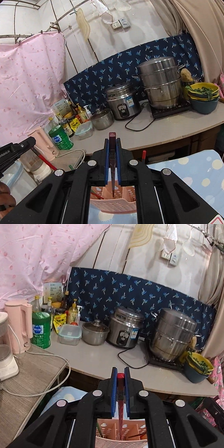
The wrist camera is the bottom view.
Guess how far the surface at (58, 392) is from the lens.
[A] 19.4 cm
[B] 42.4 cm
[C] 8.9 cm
[B] 42.4 cm
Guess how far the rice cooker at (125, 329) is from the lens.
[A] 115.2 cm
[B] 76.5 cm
[B] 76.5 cm
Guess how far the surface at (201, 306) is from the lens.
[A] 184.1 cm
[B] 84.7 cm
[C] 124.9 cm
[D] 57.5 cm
[B] 84.7 cm
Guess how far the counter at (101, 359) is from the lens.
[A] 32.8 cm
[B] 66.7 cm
[B] 66.7 cm
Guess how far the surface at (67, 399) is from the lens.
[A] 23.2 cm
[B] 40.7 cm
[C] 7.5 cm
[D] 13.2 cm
[B] 40.7 cm
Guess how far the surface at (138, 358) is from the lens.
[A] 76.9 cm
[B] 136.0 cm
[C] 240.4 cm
[A] 76.9 cm
